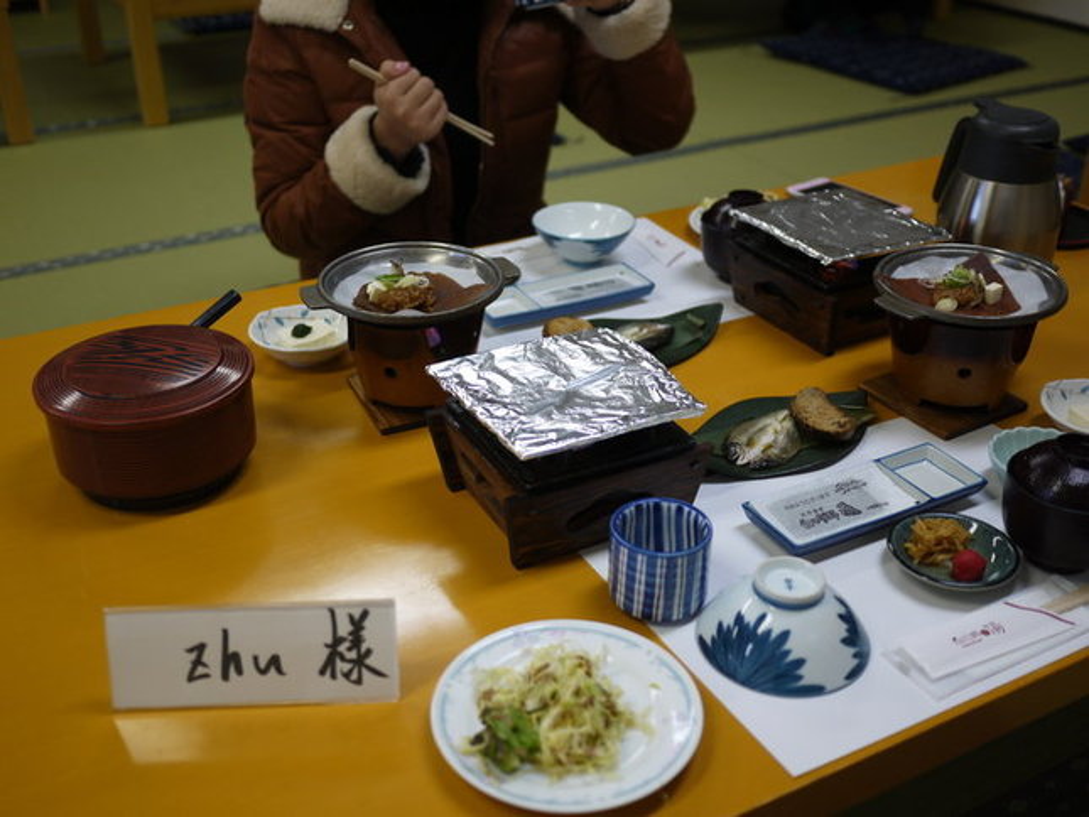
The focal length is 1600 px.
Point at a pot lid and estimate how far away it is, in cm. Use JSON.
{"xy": [142, 375], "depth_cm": 137.5}
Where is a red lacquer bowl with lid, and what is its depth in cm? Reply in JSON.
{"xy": [149, 414], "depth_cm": 133.9}
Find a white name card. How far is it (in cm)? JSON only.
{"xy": [254, 654], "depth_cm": 120.0}
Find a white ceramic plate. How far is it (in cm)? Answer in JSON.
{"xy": [637, 687], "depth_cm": 119.2}
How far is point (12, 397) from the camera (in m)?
1.592
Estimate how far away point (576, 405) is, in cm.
134.0
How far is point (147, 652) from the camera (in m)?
1.196
